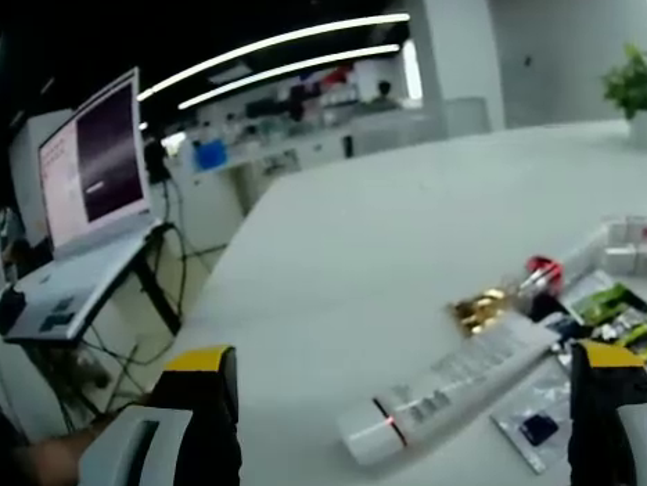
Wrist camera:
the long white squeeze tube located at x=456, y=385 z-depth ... 16.9 cm
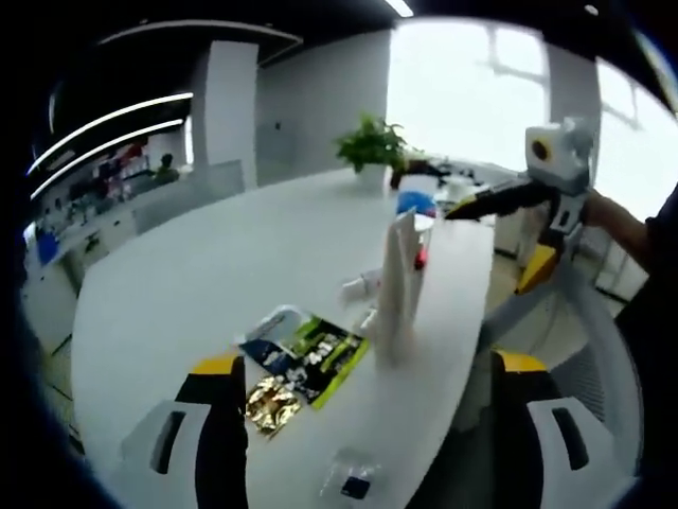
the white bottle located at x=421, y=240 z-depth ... 22.4 cm
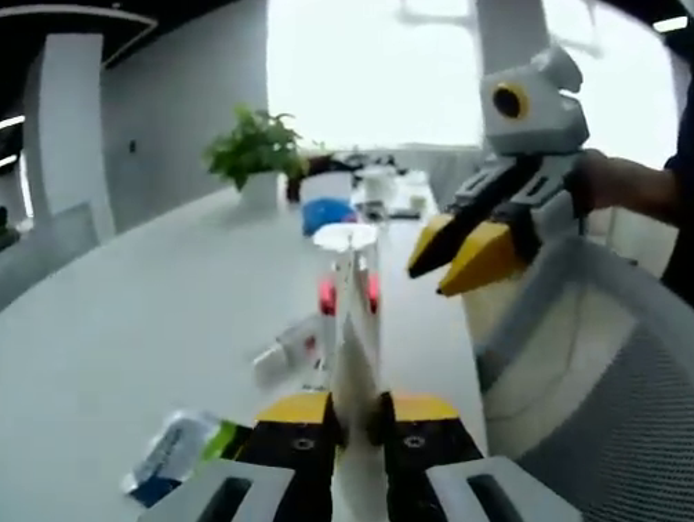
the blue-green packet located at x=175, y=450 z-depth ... 18.7 cm
